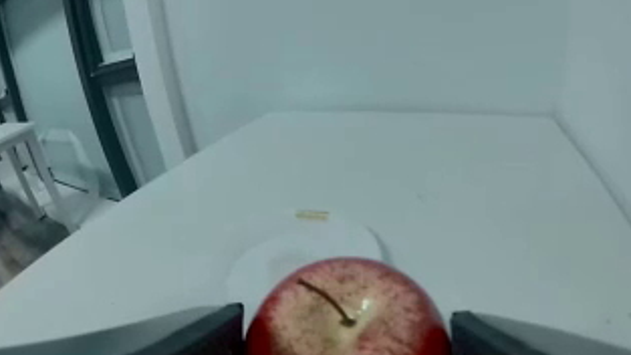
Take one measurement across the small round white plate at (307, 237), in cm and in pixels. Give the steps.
True size ≈ 12.8 cm
Edge pixels: (228, 288), (358, 224)
Size in the image = √((358 − 228)² + (288 − 224)²) = 145 px
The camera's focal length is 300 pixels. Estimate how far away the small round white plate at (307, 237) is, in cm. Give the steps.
Depth = focal length × true size ÷ size in the image = 300 × 12.8 ÷ 145 = 26.5 cm
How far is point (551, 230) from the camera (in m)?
0.252
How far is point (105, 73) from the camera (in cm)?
121.1
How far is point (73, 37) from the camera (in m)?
1.180
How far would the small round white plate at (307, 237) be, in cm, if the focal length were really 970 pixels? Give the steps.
Depth = focal length × true size ÷ size in the image = 970 × 12.8 ÷ 145 = 85.6 cm
